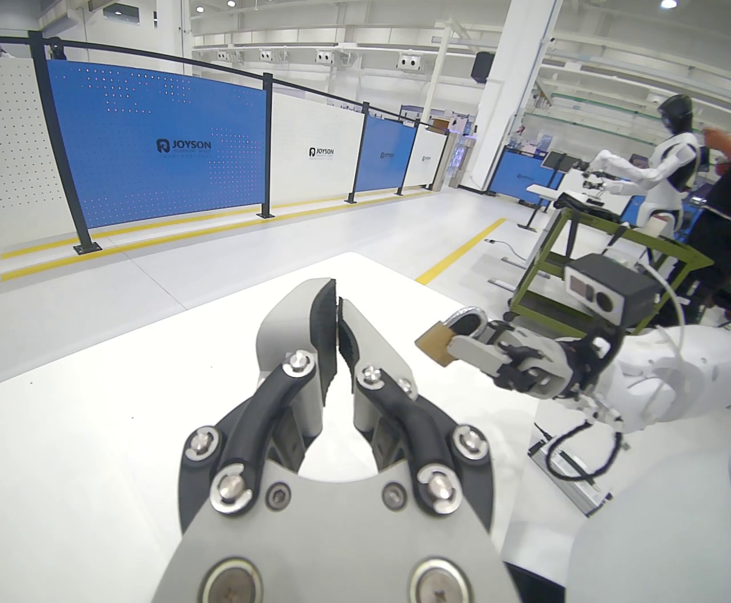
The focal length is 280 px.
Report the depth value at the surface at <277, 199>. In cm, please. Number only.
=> 271.7
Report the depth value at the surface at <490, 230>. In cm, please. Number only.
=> 373.9
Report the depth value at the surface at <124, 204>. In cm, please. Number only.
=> 170.3
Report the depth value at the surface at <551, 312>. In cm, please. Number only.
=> 198.0
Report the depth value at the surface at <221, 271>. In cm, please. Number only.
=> 172.4
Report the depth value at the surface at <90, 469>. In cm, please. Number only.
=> 27.6
